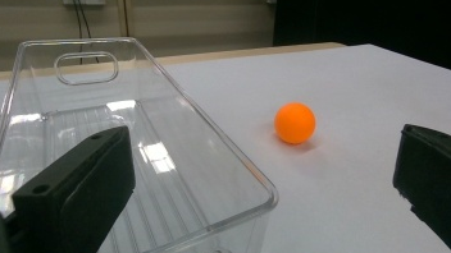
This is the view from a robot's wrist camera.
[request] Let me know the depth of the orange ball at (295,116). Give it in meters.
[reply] 0.260
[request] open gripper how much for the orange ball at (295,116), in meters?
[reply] 0.037
